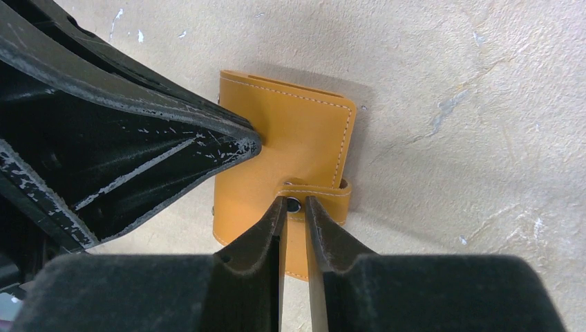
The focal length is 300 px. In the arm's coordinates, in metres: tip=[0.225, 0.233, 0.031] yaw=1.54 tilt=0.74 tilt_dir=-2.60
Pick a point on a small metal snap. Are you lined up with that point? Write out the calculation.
Small metal snap: pixel (294, 204)
Going straight down, the gripper lands at: (297, 200)
Error right in the picture ≈ -0.002 m
Error up in the picture ≈ -0.003 m
Picture right, in the arm's axes = (cos(yaw), sin(yaw)) = (cos(1.54), sin(1.54)) = (0.031, 1.000)
Picture up, in the arm's axes = (-sin(yaw), cos(yaw)) = (-1.000, 0.031)
Move = error right · picture right + error up · picture up = -0.002 · (0.031, 1.000) + (-0.003) · (-1.000, 0.031) = (0.003, -0.002) m
Goal = tip + move = (0.225, 0.233) + (0.003, -0.002) = (0.228, 0.231) m
Length of the move = √(0.003² + (-0.002)²) = 0.004 m
Lined up (within 0.02 m)? 0.004 < 0.02, so yes
